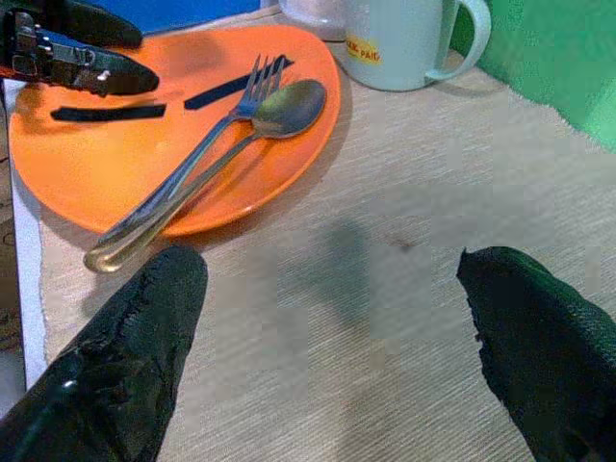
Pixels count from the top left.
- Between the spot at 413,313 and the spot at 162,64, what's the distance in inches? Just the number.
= 11.0
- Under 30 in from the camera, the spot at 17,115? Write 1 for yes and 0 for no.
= 1
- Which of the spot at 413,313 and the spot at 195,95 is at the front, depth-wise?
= spot at 413,313
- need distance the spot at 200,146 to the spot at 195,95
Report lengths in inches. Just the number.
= 3.3
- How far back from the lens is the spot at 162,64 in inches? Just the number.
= 12.6
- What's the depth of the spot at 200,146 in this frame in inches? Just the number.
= 9.1
